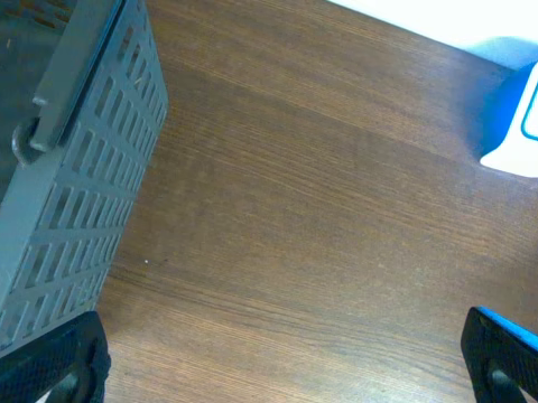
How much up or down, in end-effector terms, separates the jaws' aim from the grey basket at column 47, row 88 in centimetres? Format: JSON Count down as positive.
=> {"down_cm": -4.6}
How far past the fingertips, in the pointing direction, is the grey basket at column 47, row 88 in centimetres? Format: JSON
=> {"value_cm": 10.3}
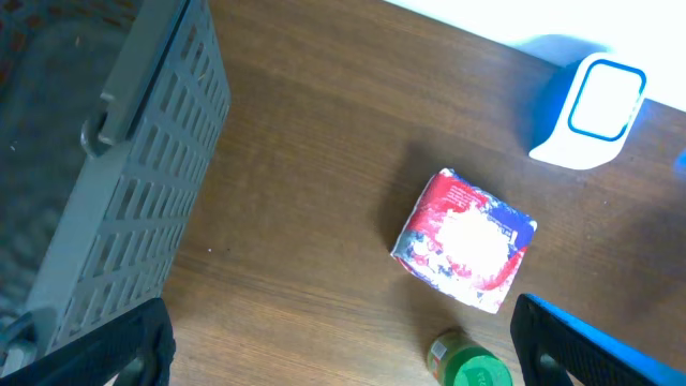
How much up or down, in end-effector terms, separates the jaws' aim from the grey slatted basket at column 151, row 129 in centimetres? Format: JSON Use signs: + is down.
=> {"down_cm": -1.6}
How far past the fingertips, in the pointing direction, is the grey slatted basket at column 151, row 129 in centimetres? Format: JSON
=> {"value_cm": 13.3}
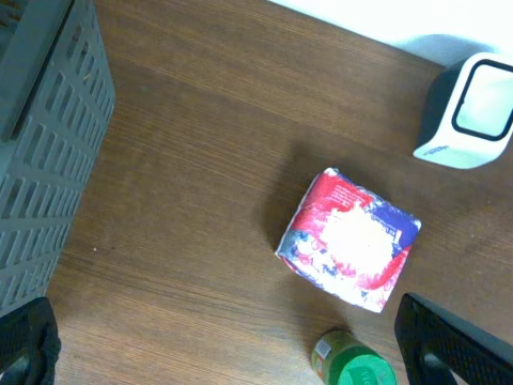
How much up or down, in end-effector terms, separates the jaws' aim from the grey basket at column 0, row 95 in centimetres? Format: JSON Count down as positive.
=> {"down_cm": -4.1}
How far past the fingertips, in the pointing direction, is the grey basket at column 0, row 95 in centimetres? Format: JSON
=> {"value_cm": 10.0}
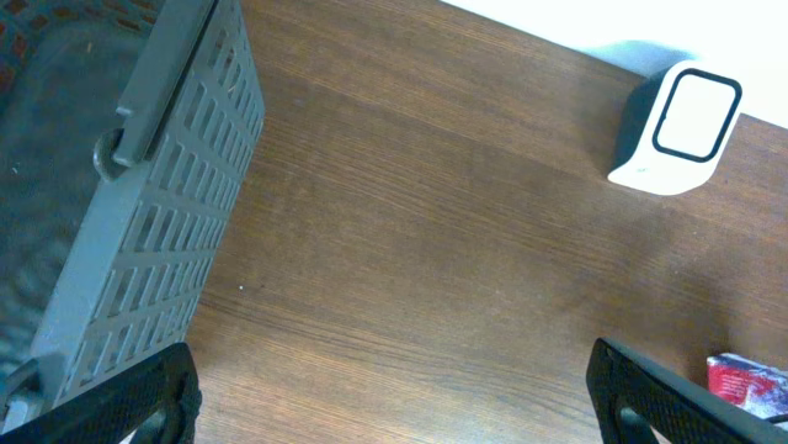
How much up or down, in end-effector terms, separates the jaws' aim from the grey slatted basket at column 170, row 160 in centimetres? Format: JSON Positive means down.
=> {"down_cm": -1.0}
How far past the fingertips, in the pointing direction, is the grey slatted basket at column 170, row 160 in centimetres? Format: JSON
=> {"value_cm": 13.1}
